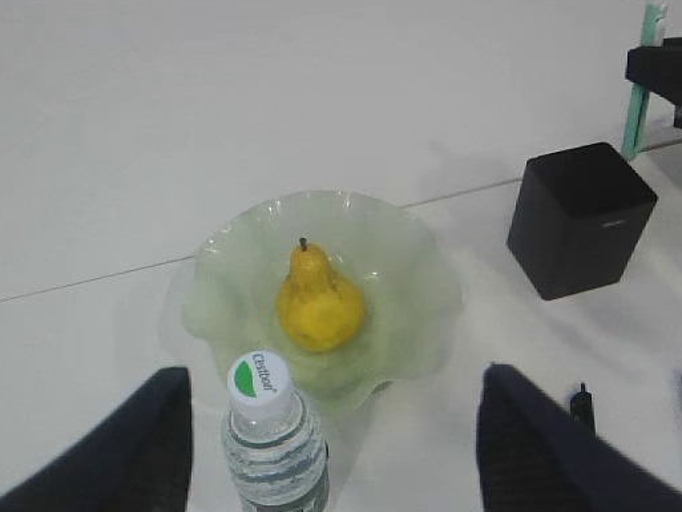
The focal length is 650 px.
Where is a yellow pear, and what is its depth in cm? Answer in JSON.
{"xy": [319, 305], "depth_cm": 49.8}
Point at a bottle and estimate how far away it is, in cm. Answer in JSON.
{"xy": [275, 448], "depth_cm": 34.5}
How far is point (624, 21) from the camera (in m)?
0.85
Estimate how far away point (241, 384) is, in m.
0.33
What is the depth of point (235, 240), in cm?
56.8
